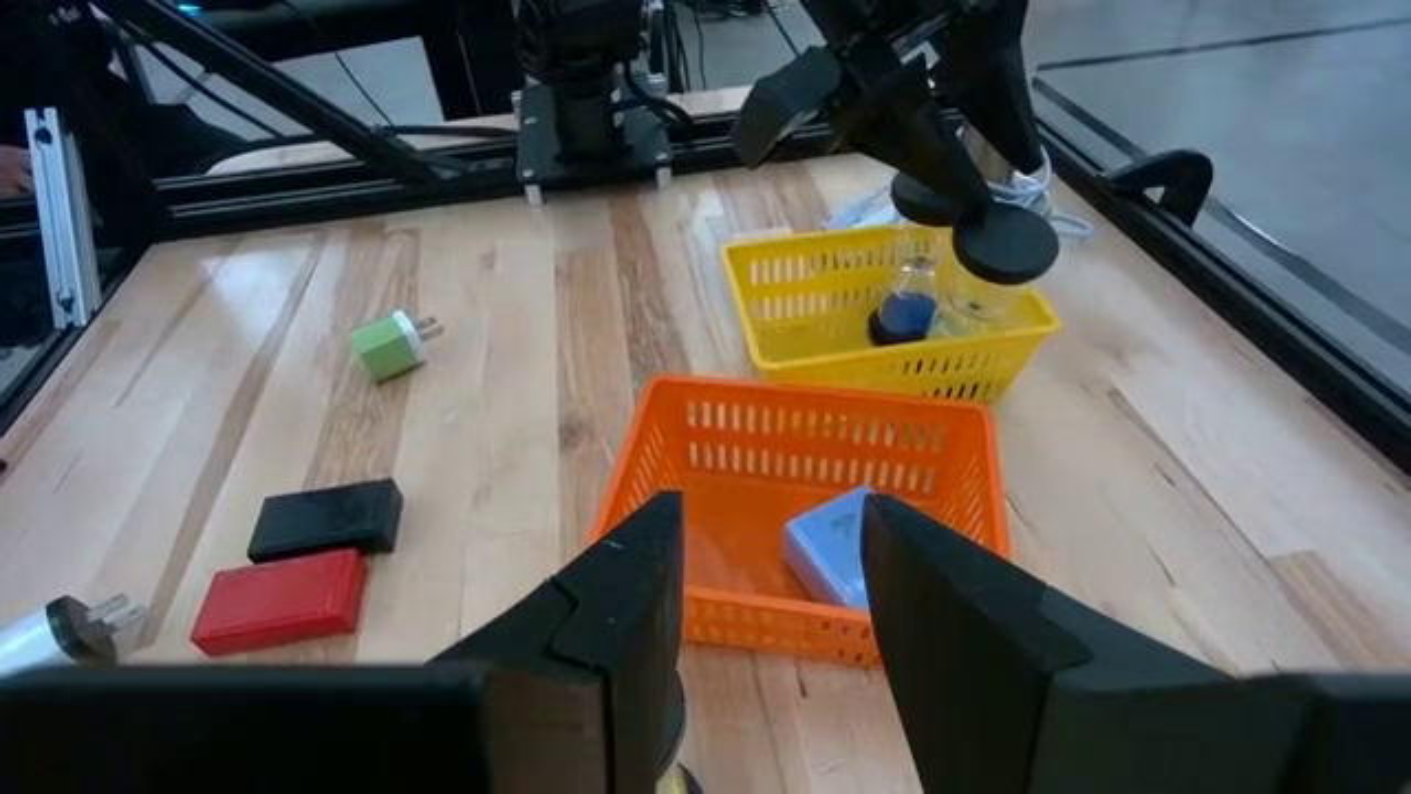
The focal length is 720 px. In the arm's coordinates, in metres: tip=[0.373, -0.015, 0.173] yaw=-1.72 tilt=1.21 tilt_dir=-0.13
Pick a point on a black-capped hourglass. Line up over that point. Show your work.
Black-capped hourglass: at (1004, 245)
Going straight down, the gripper lands: below the image
Gap right in the image ≈ 0.118 m
Gap up in the image ≈ 0.212 m
Image right, in the arm's axes = (cos(yaw), sin(yaw)) = (cos(-1.72), sin(-1.72)) = (-0.149, -0.989)
Image up, in the arm's axes = (-sin(yaw), cos(yaw)) = (0.989, -0.149)
Move = gap right * image right + gap up * image up = 0.118 * (-0.149, -0.989) + 0.212 * (0.989, -0.149) = (0.192, -0.148) m
Target = tip + move = (0.373, -0.015) + (0.192, -0.148) = (0.565, -0.163) m
Distance to move = sqrt(0.192^2 + (-0.148)^2) = 0.242 m
Lined up before moving (within 0.02 m)? 0.242 >= 0.02, so no
